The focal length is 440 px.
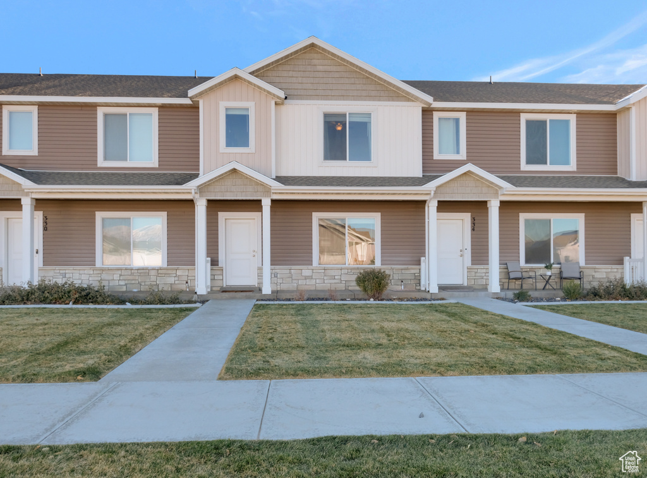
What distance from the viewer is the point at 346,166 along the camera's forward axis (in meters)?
13.1

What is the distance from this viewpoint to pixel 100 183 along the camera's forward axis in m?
11.9

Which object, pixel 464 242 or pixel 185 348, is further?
pixel 464 242

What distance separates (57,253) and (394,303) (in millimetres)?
9918

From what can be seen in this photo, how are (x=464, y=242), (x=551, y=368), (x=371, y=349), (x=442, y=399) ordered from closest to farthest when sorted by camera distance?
(x=442, y=399)
(x=551, y=368)
(x=371, y=349)
(x=464, y=242)

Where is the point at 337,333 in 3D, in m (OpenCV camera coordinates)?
(0.23, 1.58, 7.39)

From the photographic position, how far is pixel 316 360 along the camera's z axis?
5691mm

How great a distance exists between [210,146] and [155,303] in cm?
461

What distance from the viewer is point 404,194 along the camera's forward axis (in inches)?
481

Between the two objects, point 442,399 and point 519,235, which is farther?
point 519,235

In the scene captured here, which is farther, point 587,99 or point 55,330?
point 587,99

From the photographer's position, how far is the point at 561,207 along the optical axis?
13.8 m

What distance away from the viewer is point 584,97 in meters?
14.3

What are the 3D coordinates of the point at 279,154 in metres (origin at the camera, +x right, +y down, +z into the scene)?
(-1.29, -2.48, 12.94)

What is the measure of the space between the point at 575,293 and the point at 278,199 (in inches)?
332

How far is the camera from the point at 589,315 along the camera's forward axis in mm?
9266

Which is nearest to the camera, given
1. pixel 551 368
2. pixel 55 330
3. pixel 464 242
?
pixel 551 368

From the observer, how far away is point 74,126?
13023mm

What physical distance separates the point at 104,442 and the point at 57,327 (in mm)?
5244

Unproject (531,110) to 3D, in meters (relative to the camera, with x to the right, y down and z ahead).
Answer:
(6.43, -3.97, 13.62)

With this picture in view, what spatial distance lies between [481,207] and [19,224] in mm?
14006

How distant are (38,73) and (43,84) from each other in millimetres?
2098

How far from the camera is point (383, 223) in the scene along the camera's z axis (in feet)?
44.3
